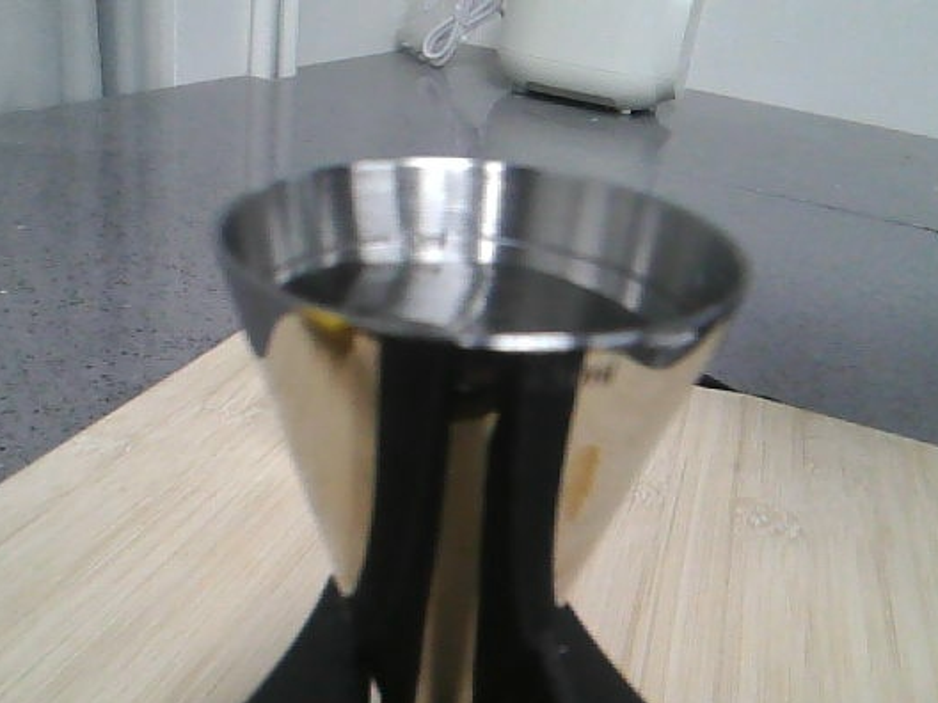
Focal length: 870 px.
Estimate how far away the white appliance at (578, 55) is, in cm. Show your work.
Physical size ~ 20.5 cm
Opposite edges: (500, 55), (688, 55)
Apparent size = 688 - 500 = 188 px
Depth = focal length * physical size / apparent size = 870 * 20.5 / 188 = 94.9 cm
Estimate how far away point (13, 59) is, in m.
0.605
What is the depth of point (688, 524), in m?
0.248
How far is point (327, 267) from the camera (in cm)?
10.1
